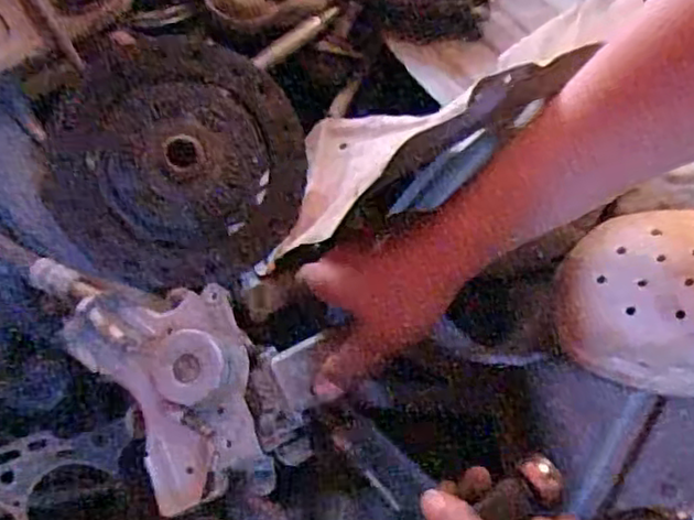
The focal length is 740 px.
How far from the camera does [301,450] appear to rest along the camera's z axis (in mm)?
454

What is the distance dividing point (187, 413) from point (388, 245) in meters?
0.16

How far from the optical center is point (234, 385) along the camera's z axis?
458 mm

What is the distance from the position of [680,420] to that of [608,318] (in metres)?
0.08

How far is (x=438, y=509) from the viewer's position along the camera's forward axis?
355 mm

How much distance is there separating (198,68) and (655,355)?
379 millimetres

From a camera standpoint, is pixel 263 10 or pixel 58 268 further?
pixel 263 10

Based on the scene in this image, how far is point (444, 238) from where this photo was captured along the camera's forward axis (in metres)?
0.39

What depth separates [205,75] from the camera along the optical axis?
1.841 feet

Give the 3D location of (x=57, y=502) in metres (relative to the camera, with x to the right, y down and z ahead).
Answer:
(-0.227, 0.190, 0.582)

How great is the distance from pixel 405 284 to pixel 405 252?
0.02m

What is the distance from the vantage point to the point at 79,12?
1.910 ft

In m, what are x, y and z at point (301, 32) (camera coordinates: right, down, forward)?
(-0.043, -0.213, 0.696)

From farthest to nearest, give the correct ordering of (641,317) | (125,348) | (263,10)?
(263,10) → (125,348) → (641,317)

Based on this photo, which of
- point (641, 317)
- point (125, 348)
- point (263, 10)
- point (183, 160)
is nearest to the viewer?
point (641, 317)

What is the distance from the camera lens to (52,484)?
0.59 metres

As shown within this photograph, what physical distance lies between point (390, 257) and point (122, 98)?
0.26 metres

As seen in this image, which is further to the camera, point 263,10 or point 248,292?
point 263,10

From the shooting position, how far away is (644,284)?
0.40m

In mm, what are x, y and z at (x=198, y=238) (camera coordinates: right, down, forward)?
(-109, -16, 544)

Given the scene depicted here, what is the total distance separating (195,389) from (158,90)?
23.1 cm

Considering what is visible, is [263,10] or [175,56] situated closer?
[175,56]

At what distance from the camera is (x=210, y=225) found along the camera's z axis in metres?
0.55
